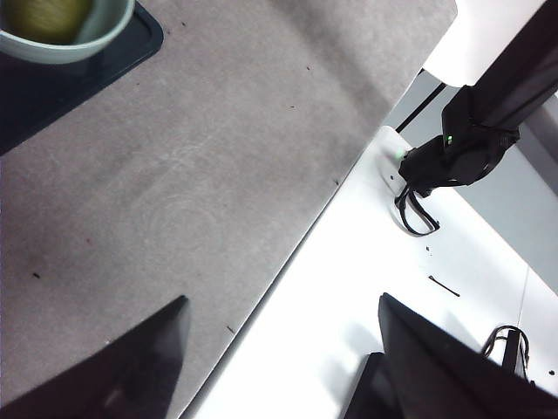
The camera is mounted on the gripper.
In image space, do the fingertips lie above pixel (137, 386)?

Yes.

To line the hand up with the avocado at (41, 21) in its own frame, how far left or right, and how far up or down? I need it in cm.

Move the gripper 18.9 centimetres to the left and 10.0 centimetres up.

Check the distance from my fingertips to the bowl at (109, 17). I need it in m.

0.309 metres away.

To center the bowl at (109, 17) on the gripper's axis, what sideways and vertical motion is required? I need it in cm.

In the tool frame, pointing the fingers straight at the bowl at (109, 17) calls for a shift of 14.4 centimetres to the left and 10.5 centimetres up.

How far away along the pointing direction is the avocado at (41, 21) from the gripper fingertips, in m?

Looks like 0.231 metres.

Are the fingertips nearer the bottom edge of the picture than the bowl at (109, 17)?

Yes.

